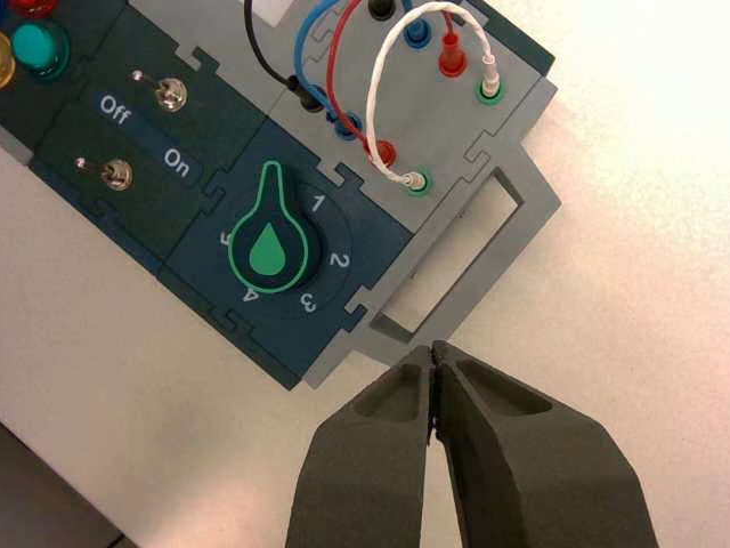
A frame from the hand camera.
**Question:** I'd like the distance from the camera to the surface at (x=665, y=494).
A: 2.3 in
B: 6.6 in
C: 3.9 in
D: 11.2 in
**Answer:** D

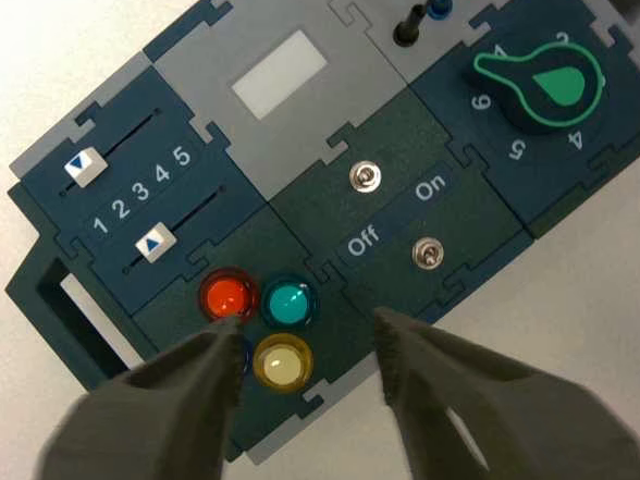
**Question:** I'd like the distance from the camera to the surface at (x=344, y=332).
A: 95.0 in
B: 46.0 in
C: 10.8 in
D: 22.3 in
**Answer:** C

